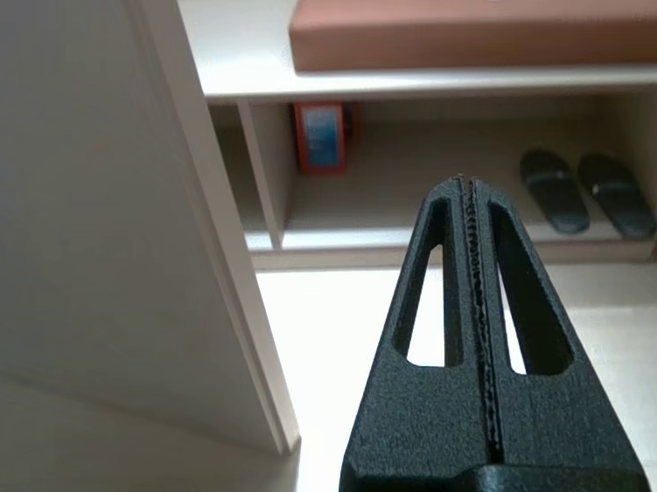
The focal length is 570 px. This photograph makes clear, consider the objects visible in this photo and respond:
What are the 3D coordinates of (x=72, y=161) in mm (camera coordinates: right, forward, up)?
(-265, 631, 90)

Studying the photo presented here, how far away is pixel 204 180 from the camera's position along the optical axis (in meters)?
0.589

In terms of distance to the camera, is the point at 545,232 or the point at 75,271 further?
the point at 545,232

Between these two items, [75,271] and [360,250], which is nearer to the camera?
[75,271]

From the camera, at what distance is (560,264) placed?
115.8 cm

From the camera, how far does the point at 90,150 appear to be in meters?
0.607

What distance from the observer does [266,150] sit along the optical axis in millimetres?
1115

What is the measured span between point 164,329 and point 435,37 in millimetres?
614

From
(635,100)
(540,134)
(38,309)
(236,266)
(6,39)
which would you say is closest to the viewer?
(6,39)

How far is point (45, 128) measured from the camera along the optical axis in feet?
2.009

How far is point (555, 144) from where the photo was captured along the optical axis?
1361 millimetres

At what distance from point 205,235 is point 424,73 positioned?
1.693ft

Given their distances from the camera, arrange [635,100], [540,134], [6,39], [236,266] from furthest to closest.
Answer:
[540,134]
[635,100]
[236,266]
[6,39]

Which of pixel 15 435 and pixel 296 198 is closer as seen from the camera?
pixel 15 435

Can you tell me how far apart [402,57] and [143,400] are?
2.342 ft

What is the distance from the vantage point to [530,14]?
0.883 m

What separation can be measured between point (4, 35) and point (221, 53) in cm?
57.1

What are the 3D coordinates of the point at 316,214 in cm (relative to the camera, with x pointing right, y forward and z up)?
(-2.5, 129.7, 7.2)

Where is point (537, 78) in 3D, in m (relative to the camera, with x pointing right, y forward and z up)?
(0.352, 0.908, 0.284)

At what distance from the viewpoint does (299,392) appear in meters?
1.025

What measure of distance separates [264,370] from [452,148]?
33.23 inches

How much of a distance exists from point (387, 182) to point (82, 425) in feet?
2.564

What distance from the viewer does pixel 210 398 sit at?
88.6 centimetres
